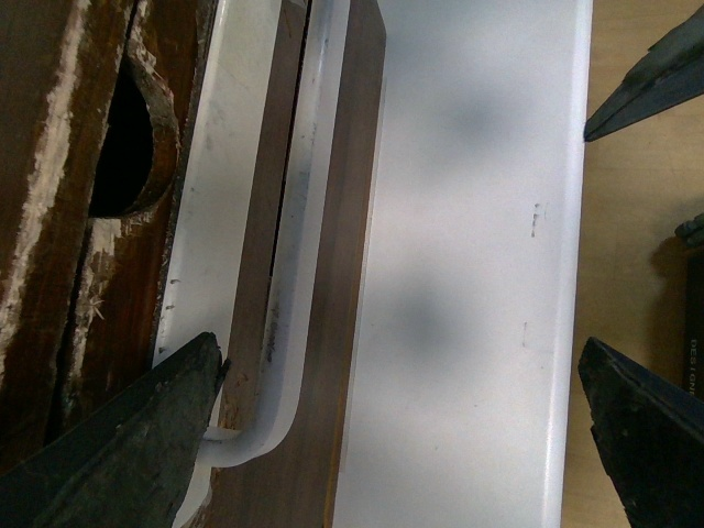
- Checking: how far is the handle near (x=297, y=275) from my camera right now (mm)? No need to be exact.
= 111
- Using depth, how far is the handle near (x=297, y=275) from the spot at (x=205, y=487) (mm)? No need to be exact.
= 75
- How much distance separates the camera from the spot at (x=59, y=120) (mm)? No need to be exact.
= 88
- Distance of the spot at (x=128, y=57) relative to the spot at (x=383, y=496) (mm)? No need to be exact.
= 253
